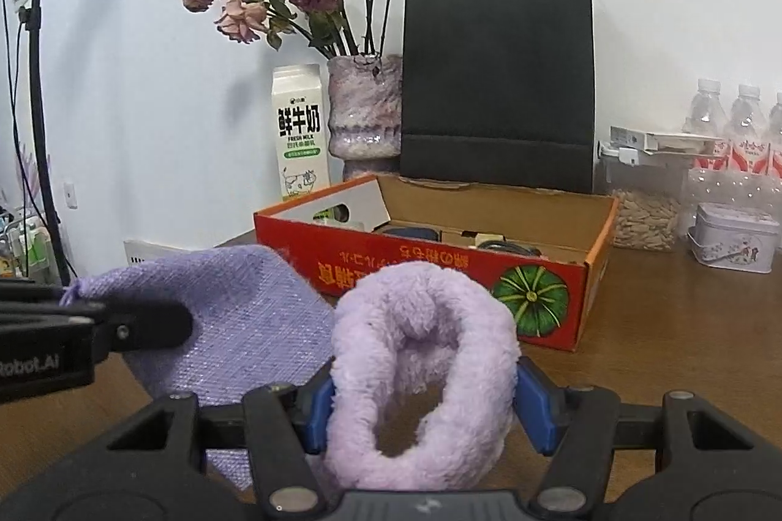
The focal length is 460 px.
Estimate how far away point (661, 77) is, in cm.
53.8
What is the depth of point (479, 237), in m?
0.540
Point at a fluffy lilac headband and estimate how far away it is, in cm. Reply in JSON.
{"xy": [416, 324], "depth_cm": 14.0}
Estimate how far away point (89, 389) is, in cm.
26.6
